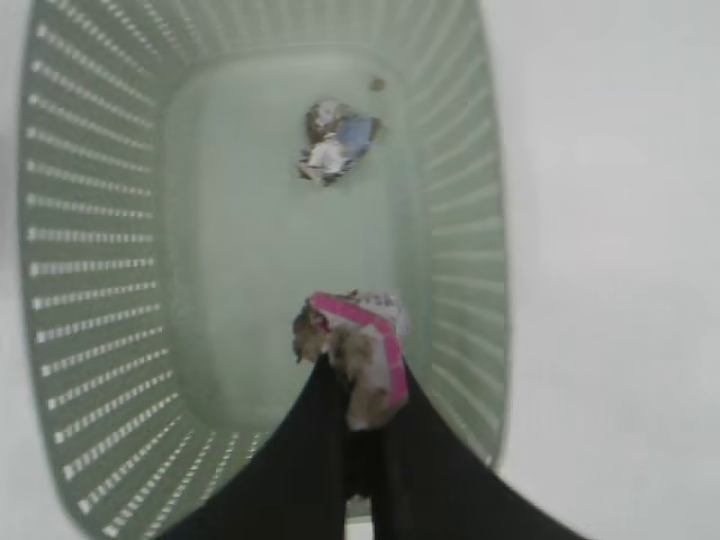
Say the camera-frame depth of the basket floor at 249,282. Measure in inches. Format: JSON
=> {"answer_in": 10.5}
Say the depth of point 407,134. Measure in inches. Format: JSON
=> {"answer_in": 10.4}
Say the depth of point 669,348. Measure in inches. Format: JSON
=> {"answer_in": 10.5}
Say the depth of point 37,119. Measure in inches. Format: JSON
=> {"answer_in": 7.3}
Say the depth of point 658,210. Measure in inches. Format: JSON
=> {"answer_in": 10.5}
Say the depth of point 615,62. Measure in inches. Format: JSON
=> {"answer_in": 10.5}
